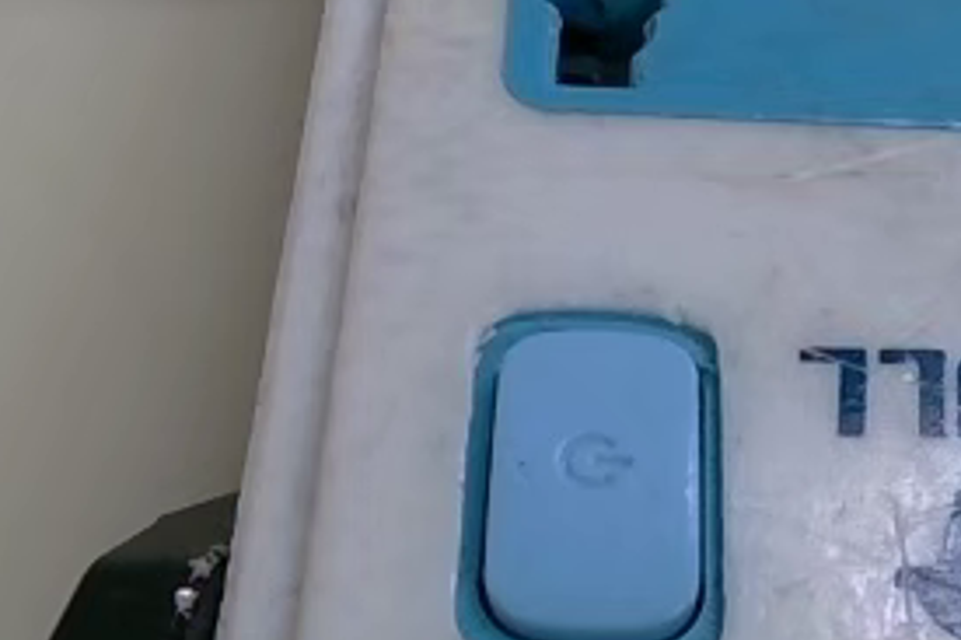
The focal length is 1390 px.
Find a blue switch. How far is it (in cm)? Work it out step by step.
Position in the image: (592, 543)
Opposite edges: (487, 486), (704, 486)
Span in pixels = 704 − 487 = 217 px
Physical span ≈ 1.1 cm
Distance = focal length × physical span / span in pixels = 1390 × 1.1 / 217 = 7.0 cm
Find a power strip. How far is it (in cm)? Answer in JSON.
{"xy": [781, 564], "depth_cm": 6.8}
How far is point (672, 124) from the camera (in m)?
0.082
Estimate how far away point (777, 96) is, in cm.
8.3
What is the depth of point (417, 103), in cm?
8.3
